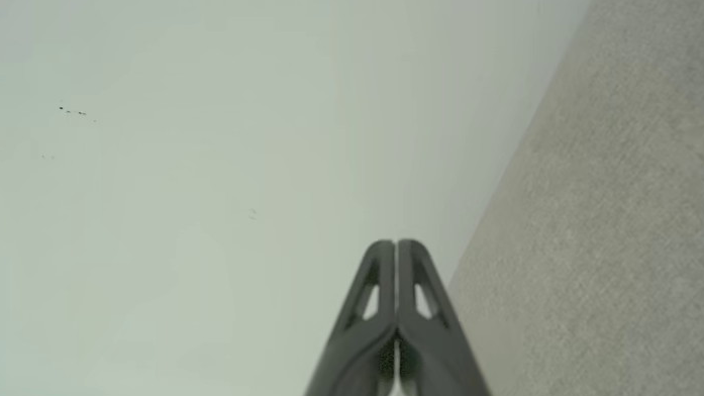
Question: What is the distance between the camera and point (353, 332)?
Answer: ~79 millimeters

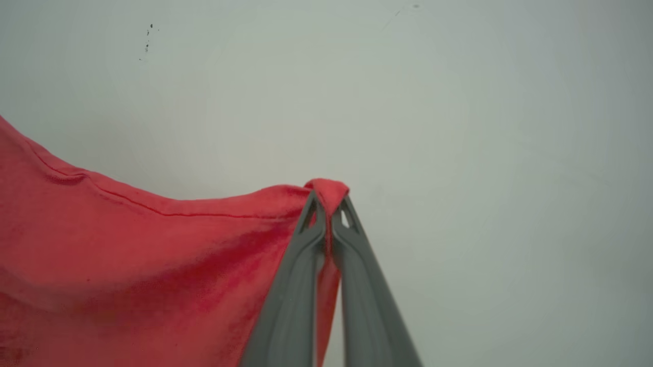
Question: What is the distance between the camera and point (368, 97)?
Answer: ~388 millimeters

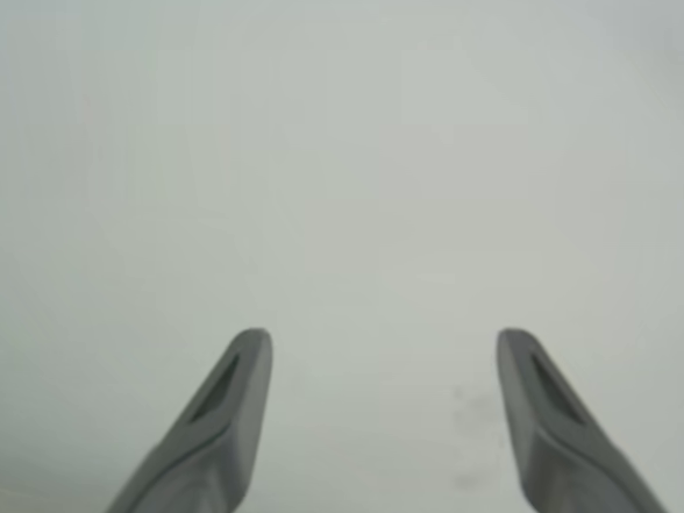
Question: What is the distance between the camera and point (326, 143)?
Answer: ~483 millimeters

